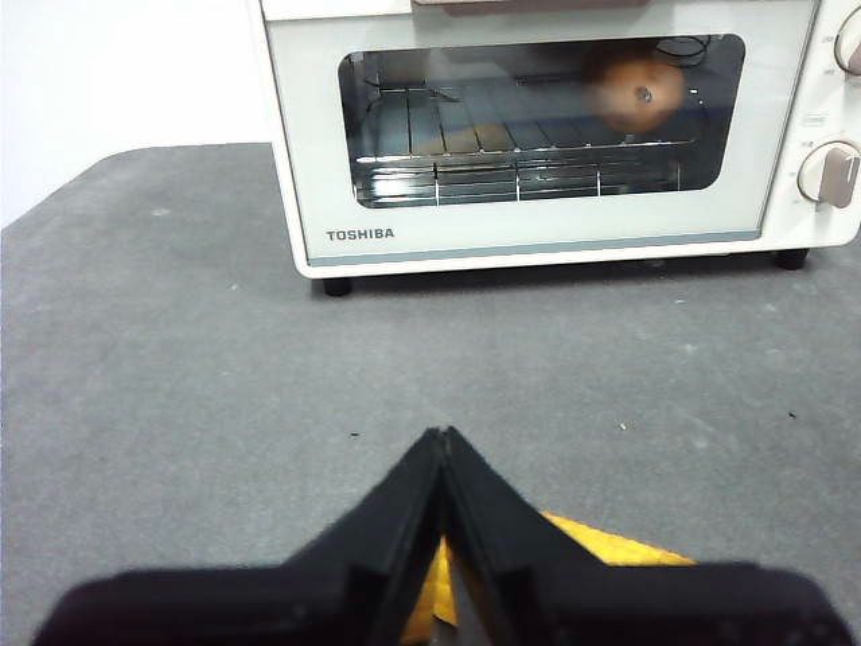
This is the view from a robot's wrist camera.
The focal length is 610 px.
is the gripper right of the potato @ (639, 92) No.
is the gripper right of the oven @ (538, 229) No.
From the camera's perspective on the wrist, up or down to point at the potato @ (639, 92)? Up.
Would a 10 centimetres advance of the TCP along its approach vector fall short of the potato @ (639, 92)? Yes.
What's the forward offset of the oven @ (538, 229) from the fingertips along the tool axis? Round it. About 28 centimetres.
